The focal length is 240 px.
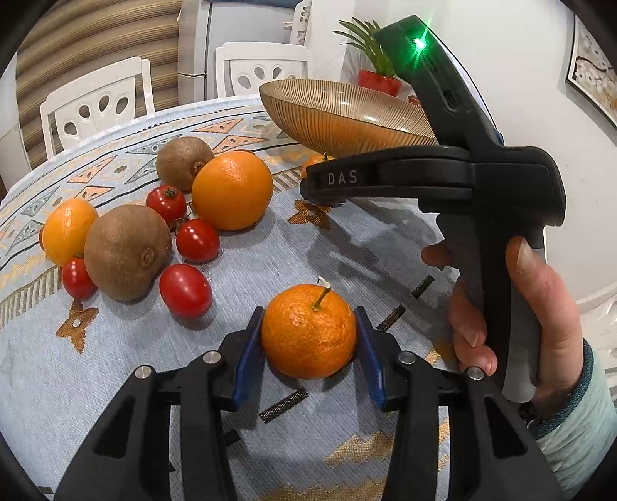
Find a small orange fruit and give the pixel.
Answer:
(67, 230)

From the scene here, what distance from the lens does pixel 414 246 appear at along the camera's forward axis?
7.33 inches

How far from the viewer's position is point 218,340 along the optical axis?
115 millimetres

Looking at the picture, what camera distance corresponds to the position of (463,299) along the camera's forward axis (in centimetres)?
11.3

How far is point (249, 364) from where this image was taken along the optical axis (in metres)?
0.08

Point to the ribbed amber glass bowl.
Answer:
(339,115)

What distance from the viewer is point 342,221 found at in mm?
195

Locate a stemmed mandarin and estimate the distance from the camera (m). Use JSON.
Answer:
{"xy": [308, 331], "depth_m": 0.091}

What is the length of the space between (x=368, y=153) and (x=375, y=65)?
0.80 meters

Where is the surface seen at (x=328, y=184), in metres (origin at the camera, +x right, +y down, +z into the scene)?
(0.010, -0.035, 0.117)

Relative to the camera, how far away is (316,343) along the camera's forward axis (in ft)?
0.29

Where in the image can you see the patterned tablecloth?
(115,365)

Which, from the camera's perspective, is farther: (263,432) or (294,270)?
(294,270)

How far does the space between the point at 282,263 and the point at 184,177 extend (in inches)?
4.51

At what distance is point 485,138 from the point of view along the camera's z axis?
2.45 inches

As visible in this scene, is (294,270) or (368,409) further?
(294,270)

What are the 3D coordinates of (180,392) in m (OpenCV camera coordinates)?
(-0.043, 0.046, 0.060)

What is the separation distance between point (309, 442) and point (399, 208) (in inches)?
8.24

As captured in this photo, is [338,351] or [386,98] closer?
[338,351]

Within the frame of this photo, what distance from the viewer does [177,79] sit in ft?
3.73

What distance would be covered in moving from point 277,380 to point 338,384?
0.03 meters
